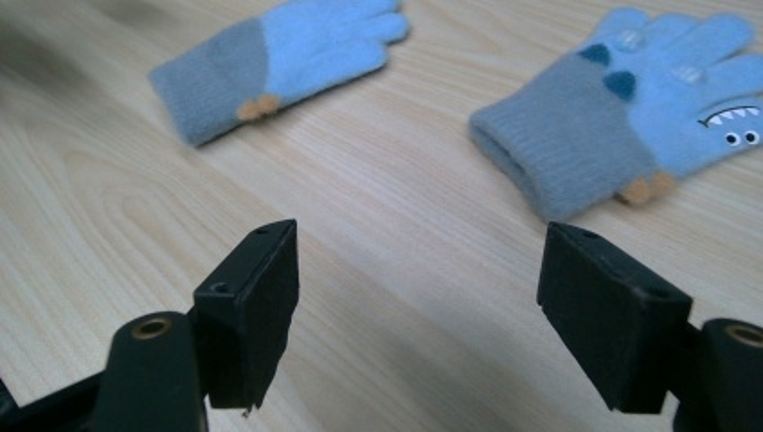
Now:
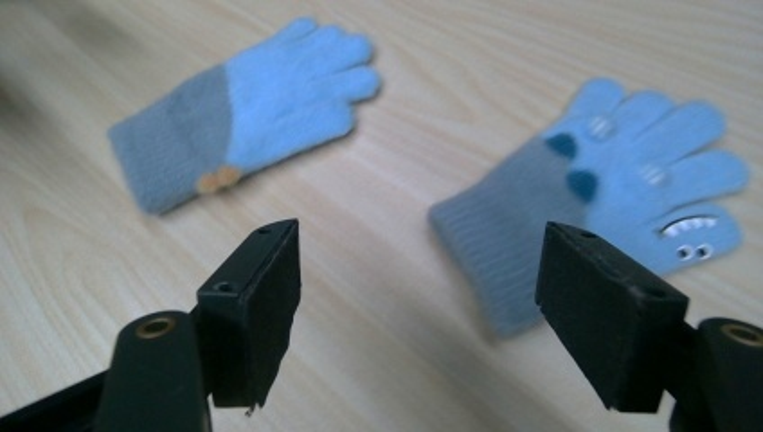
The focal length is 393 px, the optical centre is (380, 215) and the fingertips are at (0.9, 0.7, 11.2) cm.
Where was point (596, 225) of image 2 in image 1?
[638, 120]
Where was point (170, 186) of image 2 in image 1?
[211, 114]
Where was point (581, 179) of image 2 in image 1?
[621, 76]
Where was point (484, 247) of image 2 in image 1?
[530, 138]
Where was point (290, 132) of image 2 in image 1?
[326, 66]
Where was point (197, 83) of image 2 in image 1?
[233, 31]
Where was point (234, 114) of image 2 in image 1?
[271, 54]
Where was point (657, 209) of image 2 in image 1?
[698, 104]
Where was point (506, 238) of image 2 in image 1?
[551, 130]
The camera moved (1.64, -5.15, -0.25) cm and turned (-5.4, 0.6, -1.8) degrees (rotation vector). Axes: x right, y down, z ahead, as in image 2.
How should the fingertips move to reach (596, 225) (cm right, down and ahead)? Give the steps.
Same point in image 1: (638, 120)
Lens distortion: small
Corrected for the turn = (638, 120) rotated by (5.4, -0.6, 1.8) degrees = (642, 89)
Shift in y = 89 - 225 = -136 px
Pixels from centre = 89 - 215 = -126 px
Depth = (focal length * move down - pixels from centre * move ahead) / shift = (393 * (-5.15) - (-126) * (-0.25)) / (-136) = (-2023.95 - 31.5) / (-136) = -2055.45 / (-136) = 15.1 cm
Right of the camera = (x - centre x) * depth / focal length = (596 - 380) * 15.1 / 393 = 8.3 cm
Down from the camera = (y - centre y) * depth / focal length = (225 - 215) * 15.1 / 393 = 0.4 cm
Offset = (right, down, depth) - fingertips = (8.3, 0.4, 15.1) - (0.9, 0.7, 11.2) = (7.4, -0.3, 3.9) cm
Between the fingers? no
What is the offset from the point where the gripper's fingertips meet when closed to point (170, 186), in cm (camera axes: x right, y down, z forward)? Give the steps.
Same point in image 1: (211, 114)
Lens distortion: small
Corrected for the turn = (211, 114) rotated by (5.4, -0.6, 1.8) degrees = (205, 67)
Shift in y = 67 - 186 = -119 px
Pixels from centre = 67 - 215 = -148 px
Depth = (focal length * move down - pixels from centre * move ahead) / shift = (393 * (-5.15) - (-148) * (-0.25)) / (-119) = (-2023.95 - 37) / (-119) = -2060.95 / (-119) = 17.3 cm
Right of the camera ≈ -9.4 cm
Down from the camera ≈ -1.3 cm
Offset = (right, down, depth) - fingertips = (-9.4, -1.3, 17.3) - (0.9, 0.7, 11.2) = (-10.3, -2.0, 6.1) cm
Between the fingers? no
